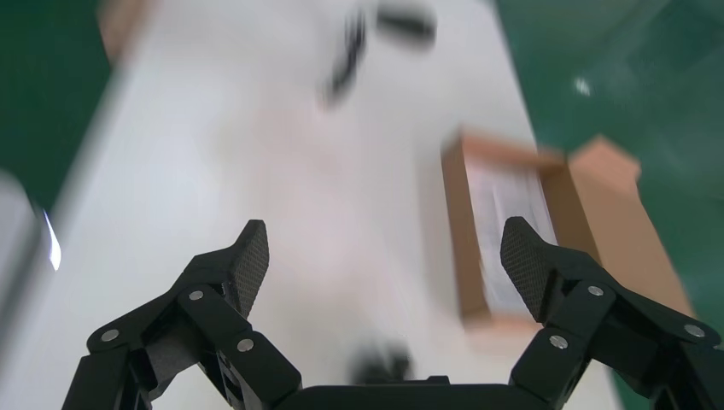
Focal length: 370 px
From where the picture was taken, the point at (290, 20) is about 49 centimetres away.
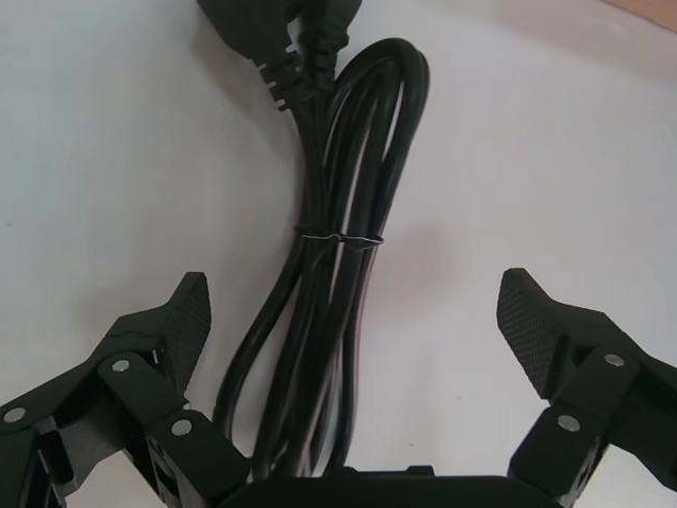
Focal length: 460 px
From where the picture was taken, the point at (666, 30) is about 29 centimetres away.
